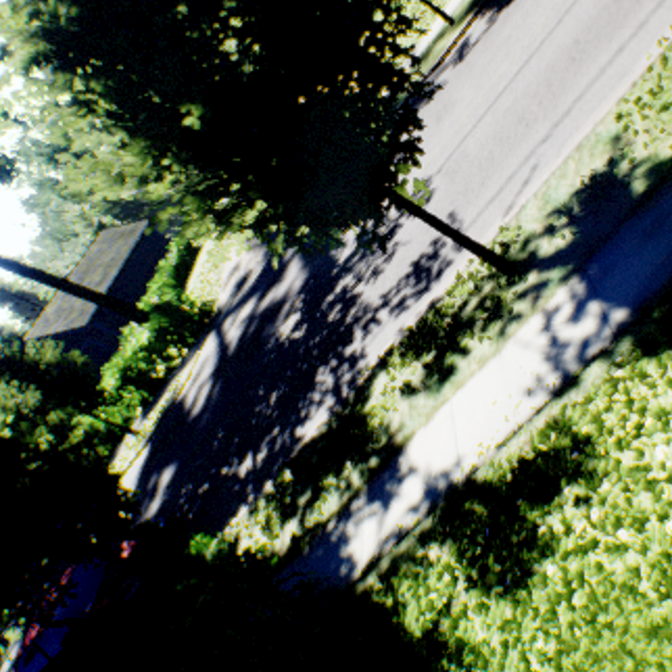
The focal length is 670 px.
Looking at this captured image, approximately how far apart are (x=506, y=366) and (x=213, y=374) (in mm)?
14692

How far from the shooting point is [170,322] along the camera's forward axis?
25821 millimetres

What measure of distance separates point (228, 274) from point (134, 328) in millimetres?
10589

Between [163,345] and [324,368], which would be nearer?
[324,368]

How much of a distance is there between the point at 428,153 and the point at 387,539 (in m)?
8.03

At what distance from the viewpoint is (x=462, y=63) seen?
14162 mm

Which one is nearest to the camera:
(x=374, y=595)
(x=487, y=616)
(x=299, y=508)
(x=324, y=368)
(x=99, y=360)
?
(x=487, y=616)

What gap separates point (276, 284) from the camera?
19.6 meters

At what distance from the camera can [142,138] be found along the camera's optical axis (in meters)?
6.24

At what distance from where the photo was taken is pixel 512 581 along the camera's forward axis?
5709mm

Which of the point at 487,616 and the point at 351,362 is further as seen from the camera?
the point at 351,362

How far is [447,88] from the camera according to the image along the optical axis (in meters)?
14.2

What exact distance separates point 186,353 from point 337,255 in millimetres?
12737

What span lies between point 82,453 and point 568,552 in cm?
785

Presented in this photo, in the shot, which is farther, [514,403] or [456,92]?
[456,92]

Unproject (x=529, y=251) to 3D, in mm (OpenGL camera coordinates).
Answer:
(2331, 1015, -7756)

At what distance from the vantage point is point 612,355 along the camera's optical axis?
18.8 ft

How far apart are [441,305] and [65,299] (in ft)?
120

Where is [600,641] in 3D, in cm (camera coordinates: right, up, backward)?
(175, -195, -458)

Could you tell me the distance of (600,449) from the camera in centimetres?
535

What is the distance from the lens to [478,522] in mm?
6490

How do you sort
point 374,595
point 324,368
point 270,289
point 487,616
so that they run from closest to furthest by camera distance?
point 487,616 < point 374,595 < point 324,368 < point 270,289

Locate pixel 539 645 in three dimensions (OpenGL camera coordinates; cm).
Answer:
(148, -215, -507)
